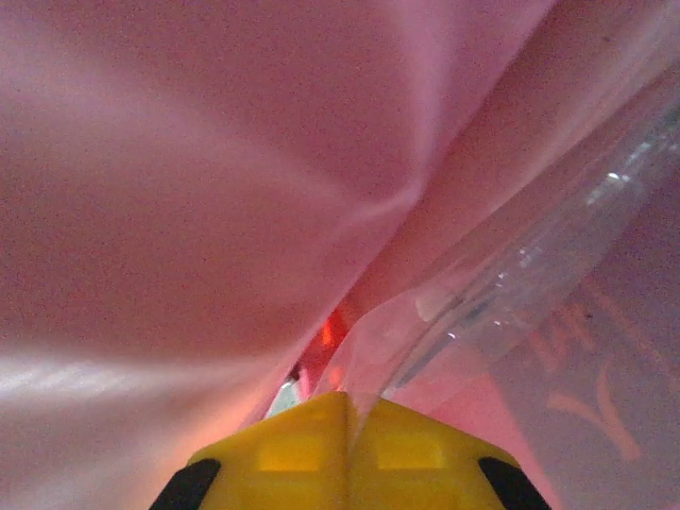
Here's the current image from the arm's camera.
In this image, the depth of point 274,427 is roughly 7.3 cm.
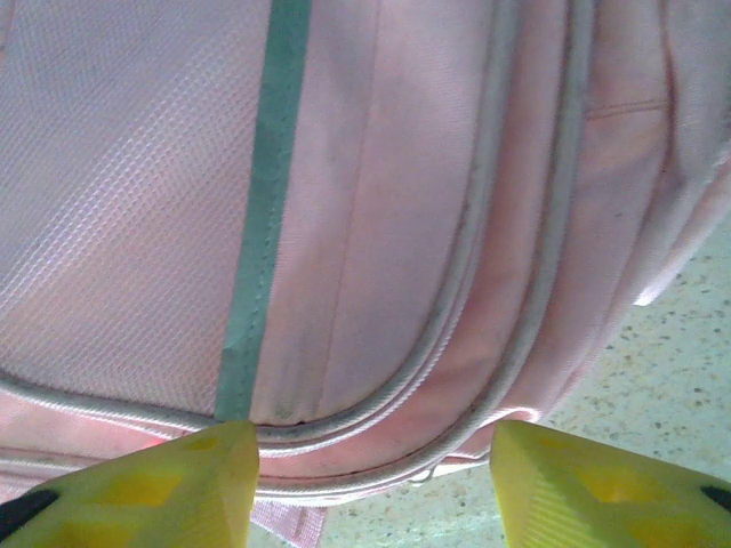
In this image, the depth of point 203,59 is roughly 11.3 cm.
